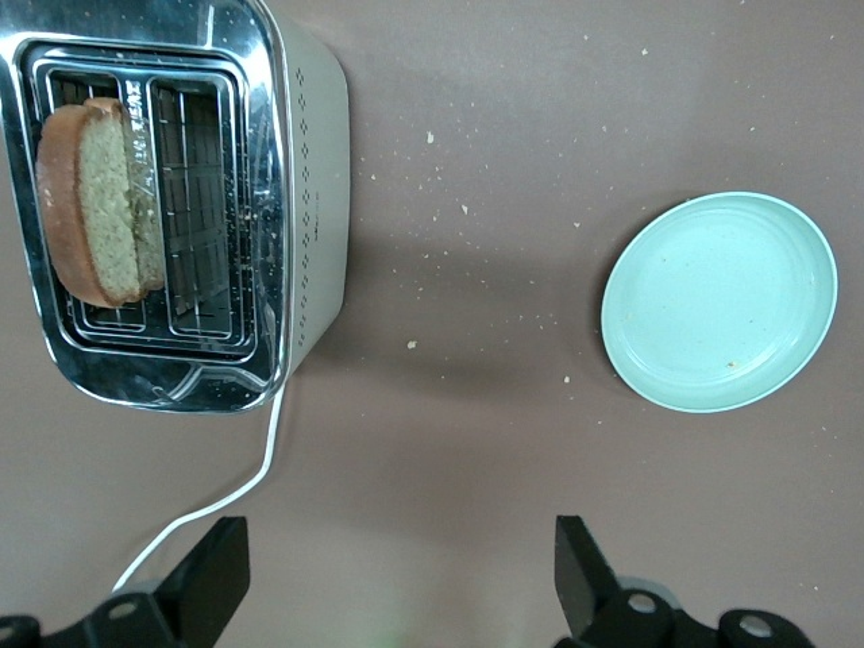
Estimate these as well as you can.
- To push the toaster off the nearer of the photo's left and right edges, which side of it do I poke, left or right?
- right
- In a list sorted by decreasing x-coordinate, would an object exactly at the image centre come after or before the blue plate at x=721, y=296?
- after
- Which vertical line of a 3x3 composition grid lies farther from the toaster: left or right?
- right
